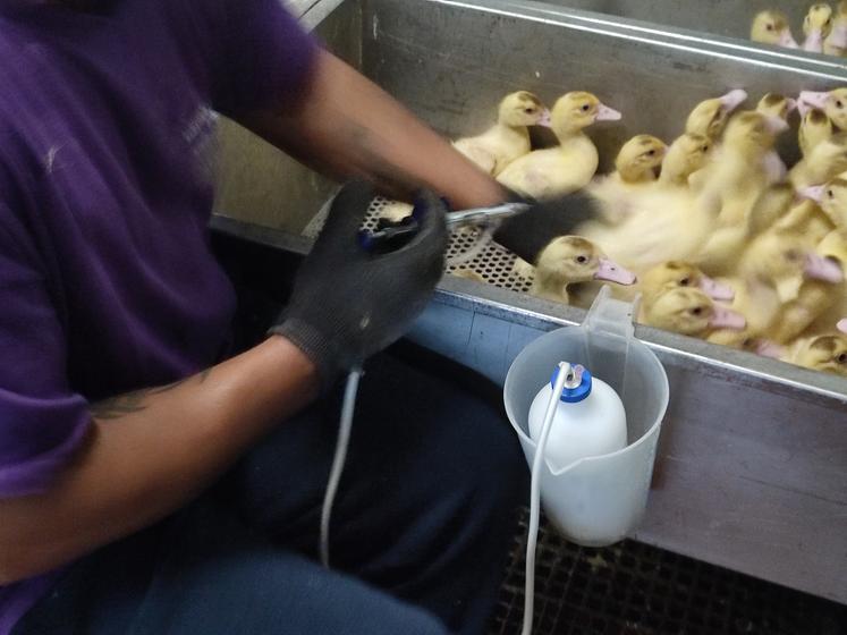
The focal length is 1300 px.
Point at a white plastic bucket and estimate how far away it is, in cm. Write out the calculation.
Location: (644, 398)
Opposite edges: (599, 294), (599, 545)
Size in pixels = 545 - 294 = 251 px
True size ≈ 21.7 cm
Distance from the camera = focal length × true size / size in pixels = 1300 × 21.7 / 251 = 112.4 cm
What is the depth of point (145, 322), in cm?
101.2
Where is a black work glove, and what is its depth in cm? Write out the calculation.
Location: (362, 286)
Opposite edges: (307, 356), (432, 195)
Size in pixels = √((432 - 307)² + (356 - 195)²) = 204 px
True size ≈ 16.4 cm
Distance from the camera = focal length × true size / size in pixels = 1300 × 16.4 / 204 = 104.5 cm
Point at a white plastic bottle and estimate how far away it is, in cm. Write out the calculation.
Location: (579, 420)
Opposite edges: (532, 439), (621, 403)
Size in pixels = √((621 - 532)² + (439 - 403)²) = 96 px
True size ≈ 7.9 cm
Distance from the camera = focal length × true size / size in pixels = 1300 × 7.9 / 96 = 107.0 cm
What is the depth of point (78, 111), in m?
0.924
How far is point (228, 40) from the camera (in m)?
1.120
